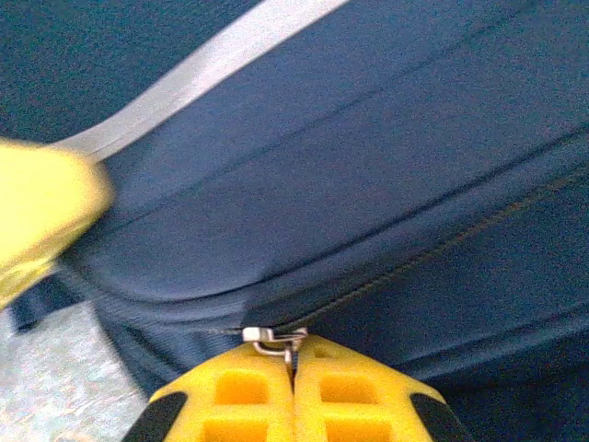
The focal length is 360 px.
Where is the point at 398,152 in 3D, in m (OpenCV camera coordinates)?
(0.022, -0.014, 0.079)

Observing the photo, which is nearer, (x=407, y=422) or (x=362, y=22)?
(x=407, y=422)

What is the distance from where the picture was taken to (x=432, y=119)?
79 millimetres

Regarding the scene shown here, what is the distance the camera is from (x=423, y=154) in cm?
7.9

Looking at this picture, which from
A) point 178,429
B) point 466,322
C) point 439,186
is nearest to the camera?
point 178,429

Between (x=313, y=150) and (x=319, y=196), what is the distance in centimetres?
1.1

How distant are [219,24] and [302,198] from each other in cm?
5.0

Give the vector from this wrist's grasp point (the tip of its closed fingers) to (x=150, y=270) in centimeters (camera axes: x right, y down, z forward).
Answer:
(-4.0, -2.1, 0.4)

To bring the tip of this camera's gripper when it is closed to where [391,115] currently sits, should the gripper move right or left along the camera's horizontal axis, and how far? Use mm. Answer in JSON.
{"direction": "right", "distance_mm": 20}

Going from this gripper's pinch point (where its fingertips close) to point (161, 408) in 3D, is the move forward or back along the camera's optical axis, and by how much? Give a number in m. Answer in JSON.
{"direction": "back", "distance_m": 0.034}

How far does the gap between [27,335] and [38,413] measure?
5.3 centimetres

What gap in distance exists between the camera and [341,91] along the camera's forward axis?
0.082 m

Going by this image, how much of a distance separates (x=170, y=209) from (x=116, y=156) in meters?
0.022

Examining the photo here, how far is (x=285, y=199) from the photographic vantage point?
0.086 metres

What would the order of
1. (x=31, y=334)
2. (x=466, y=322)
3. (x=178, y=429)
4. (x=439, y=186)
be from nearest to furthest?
(x=178, y=429) → (x=439, y=186) → (x=466, y=322) → (x=31, y=334)

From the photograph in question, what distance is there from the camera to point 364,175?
81 mm

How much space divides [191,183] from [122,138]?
0.025 m

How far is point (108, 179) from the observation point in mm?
98

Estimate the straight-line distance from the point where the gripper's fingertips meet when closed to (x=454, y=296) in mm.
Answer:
50

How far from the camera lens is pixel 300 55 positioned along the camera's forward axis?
0.273 feet

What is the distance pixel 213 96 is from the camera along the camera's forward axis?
3.48 inches

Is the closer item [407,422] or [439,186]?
[407,422]

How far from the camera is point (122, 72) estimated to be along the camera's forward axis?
3.89 inches

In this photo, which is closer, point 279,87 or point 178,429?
point 178,429

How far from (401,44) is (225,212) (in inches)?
2.22

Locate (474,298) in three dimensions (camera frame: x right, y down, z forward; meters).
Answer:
(0.053, 0.024, 0.108)

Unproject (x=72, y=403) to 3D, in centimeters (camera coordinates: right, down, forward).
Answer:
(-14.2, 11.7, 22.4)
